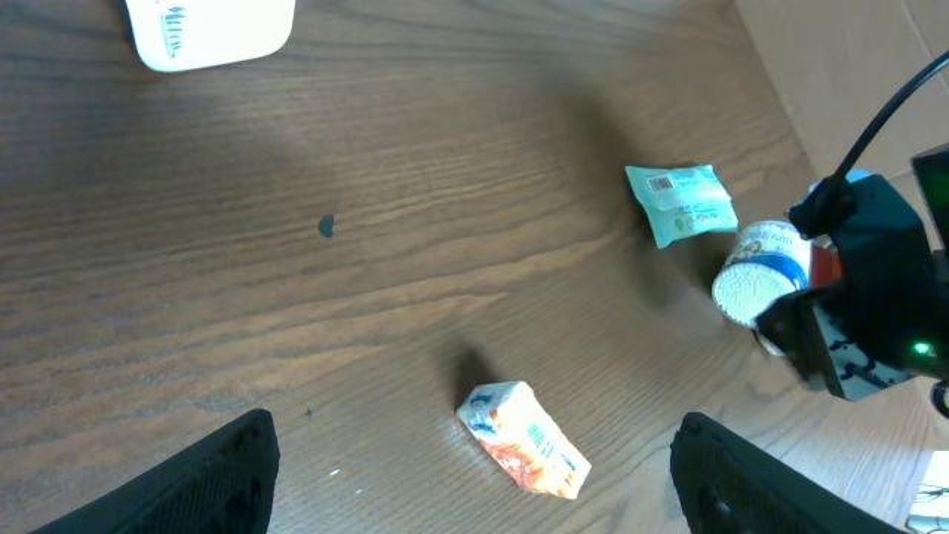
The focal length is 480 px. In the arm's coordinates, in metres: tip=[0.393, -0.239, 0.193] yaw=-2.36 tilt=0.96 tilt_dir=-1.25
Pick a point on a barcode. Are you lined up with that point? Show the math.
Barcode: at (660, 184)
Where the gripper would land if it went straight down: (274, 444)
Error right in the picture ≈ 0.317 m
Error up in the picture ≈ 0.245 m
Picture right, in the arm's axes = (cos(yaw), sin(yaw)) = (cos(-2.36), sin(-2.36)) = (-0.710, -0.704)
Picture up, in the arm's axes = (-sin(yaw), cos(yaw)) = (0.704, -0.710)
Move = error right × picture right + error up × picture up = 0.317 × (-0.710, -0.704) + 0.245 × (0.704, -0.710) = (-0.053, -0.397) m
Goal = tip + move = (0.393, -0.239) + (-0.053, -0.397) = (0.340, -0.636) m
Length of the move = √((-0.053)² + (-0.397)²) = 0.401 m
Lined up (within 0.02 m)? 0.401 ≥ 0.02, so no
